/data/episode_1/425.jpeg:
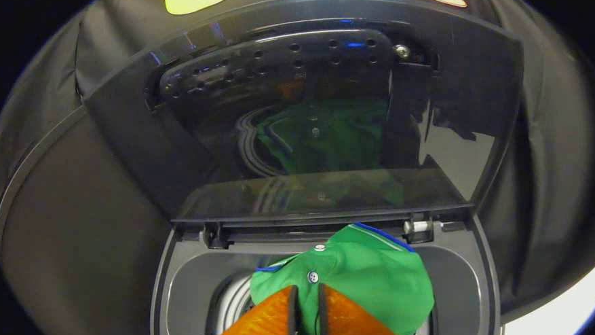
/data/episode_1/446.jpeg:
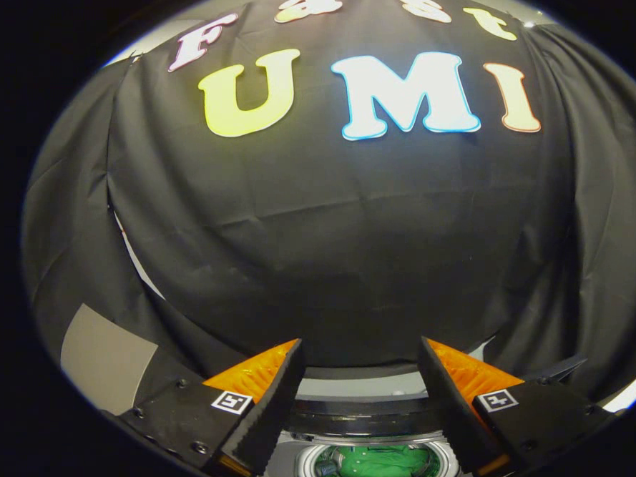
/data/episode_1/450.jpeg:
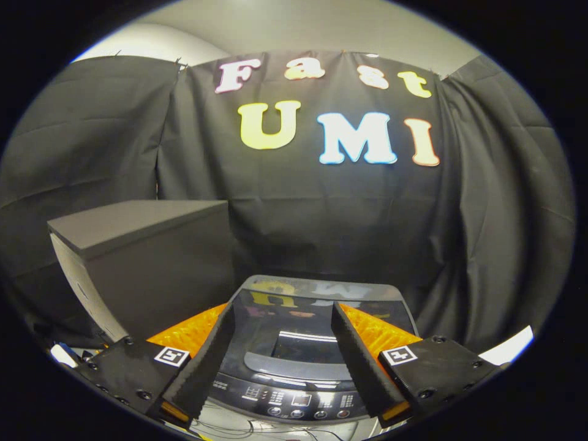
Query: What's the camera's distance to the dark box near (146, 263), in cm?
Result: roughly 22.0 centimeters
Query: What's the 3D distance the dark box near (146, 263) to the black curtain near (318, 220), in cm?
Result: roughly 77.6 centimeters
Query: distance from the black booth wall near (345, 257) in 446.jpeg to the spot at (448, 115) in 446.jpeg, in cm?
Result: roughly 55.1 centimeters
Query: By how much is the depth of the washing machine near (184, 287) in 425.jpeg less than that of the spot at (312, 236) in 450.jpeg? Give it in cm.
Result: 71.1 centimeters
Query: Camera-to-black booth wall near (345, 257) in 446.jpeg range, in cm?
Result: roughly 69.3 centimeters
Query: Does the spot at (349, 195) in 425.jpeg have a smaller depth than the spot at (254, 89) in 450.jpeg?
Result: yes
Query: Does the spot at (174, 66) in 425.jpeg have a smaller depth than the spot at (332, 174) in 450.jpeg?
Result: yes
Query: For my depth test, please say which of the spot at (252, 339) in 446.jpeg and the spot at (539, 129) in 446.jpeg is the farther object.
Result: the spot at (252, 339) in 446.jpeg
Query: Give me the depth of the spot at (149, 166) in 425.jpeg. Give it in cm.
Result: roughly 19.9 centimeters
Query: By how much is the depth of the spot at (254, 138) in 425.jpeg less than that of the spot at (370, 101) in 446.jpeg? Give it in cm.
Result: 31.6 centimeters
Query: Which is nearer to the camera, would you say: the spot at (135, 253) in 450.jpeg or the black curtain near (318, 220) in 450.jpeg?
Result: the spot at (135, 253) in 450.jpeg
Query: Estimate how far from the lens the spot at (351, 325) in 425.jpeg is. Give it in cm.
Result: roughly 7.1 centimeters
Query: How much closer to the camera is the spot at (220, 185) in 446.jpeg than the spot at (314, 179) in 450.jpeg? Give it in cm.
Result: 25.6 centimeters
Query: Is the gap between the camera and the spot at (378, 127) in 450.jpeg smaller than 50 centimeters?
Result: no
